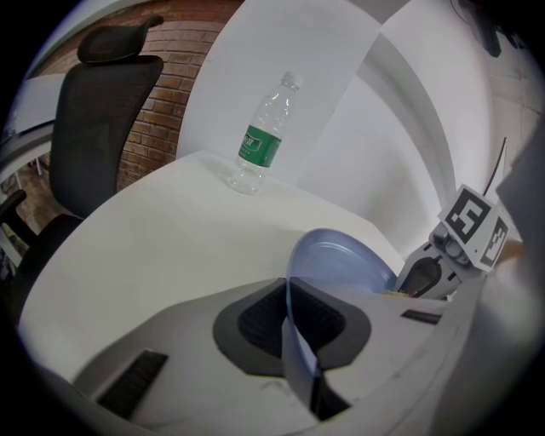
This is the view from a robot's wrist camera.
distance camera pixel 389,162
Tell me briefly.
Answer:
Its depth is about 57.3 cm.
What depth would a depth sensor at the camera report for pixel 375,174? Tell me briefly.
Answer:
The depth is 61.3 cm.
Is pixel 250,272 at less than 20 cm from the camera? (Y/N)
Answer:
Y
